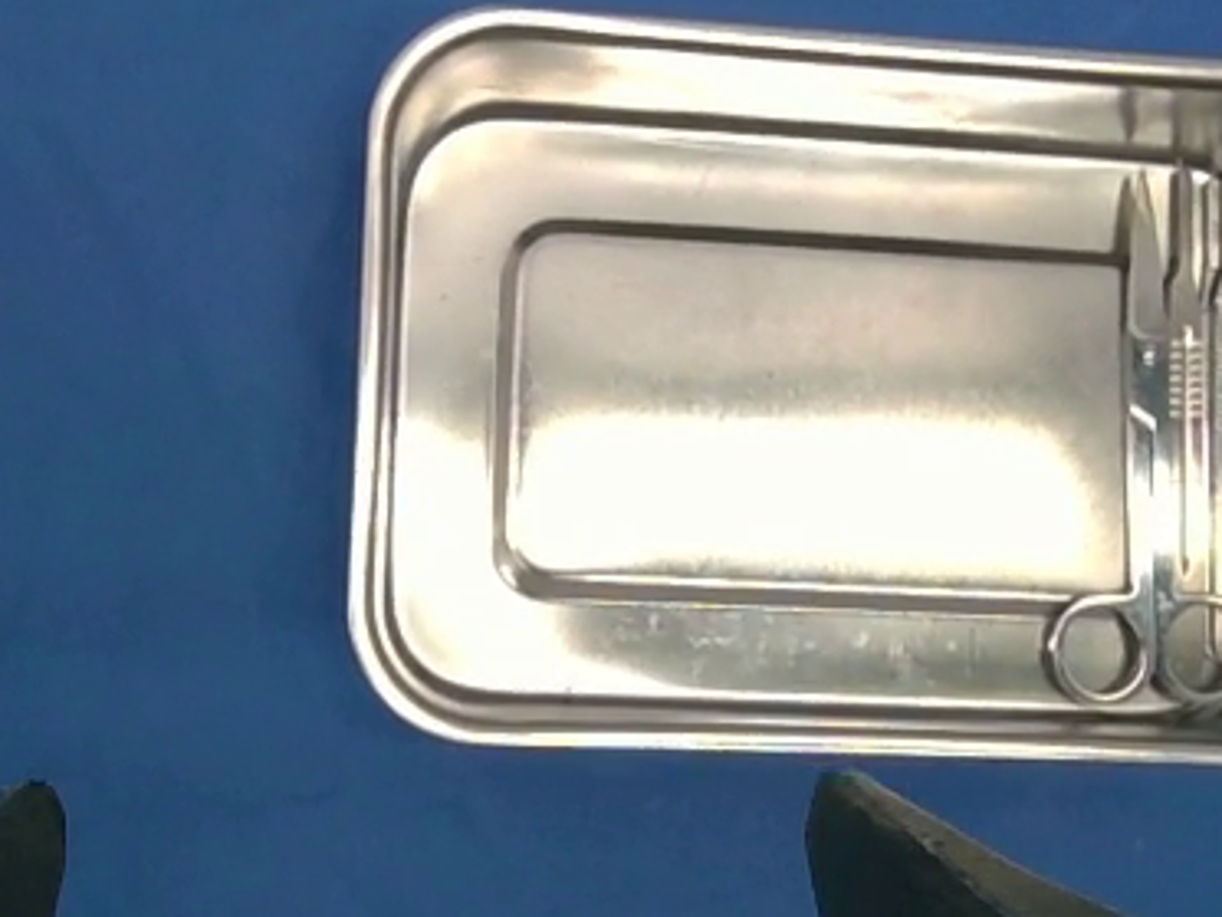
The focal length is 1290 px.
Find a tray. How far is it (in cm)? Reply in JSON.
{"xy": [783, 435], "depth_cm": 32.4}
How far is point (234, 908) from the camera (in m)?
0.313
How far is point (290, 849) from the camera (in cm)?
31.4
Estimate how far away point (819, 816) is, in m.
0.146
